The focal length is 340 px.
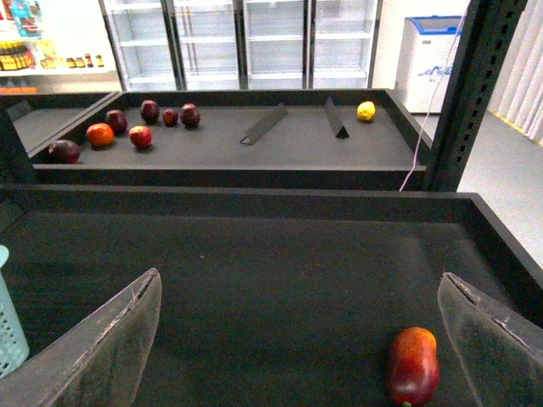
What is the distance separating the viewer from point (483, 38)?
23.54 inches

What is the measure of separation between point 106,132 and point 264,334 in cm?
96.3

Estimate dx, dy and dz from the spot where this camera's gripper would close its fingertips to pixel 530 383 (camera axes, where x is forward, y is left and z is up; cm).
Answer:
(-3.1, -4.5, -1.4)

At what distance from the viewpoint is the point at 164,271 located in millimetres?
676

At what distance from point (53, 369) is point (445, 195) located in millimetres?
829

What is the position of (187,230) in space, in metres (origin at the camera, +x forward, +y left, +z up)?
(0.787, 0.195, -0.053)

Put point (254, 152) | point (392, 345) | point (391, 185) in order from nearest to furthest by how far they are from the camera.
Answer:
point (392, 345), point (391, 185), point (254, 152)

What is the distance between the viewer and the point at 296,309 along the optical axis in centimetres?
59.1

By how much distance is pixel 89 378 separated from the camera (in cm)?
6.6

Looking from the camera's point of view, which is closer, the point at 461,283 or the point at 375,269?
the point at 461,283

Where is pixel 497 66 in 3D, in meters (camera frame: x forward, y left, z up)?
(0.625, -0.422, 0.264)

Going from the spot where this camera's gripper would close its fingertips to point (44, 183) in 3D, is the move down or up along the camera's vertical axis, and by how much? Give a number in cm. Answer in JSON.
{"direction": "up", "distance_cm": 9.1}

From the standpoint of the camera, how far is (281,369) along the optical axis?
50.0 centimetres

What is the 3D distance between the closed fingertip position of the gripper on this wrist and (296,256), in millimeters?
612

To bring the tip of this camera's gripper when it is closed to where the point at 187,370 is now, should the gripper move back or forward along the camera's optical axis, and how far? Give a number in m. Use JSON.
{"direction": "forward", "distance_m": 0.401}

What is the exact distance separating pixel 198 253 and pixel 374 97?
3.349ft

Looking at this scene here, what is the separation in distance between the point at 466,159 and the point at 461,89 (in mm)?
160

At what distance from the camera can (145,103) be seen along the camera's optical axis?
4.349 ft

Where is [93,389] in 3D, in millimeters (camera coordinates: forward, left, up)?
(68, 36, -37)

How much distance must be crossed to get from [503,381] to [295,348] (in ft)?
1.601

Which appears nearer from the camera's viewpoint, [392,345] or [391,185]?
[392,345]

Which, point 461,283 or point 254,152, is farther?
point 254,152

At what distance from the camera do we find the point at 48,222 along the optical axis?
822 millimetres

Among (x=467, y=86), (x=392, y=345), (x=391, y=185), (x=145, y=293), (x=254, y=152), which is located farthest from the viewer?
(x=254, y=152)

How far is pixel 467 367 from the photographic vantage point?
0.280 feet

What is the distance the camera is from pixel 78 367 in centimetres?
6.3

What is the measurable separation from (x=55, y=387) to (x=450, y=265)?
0.738 m
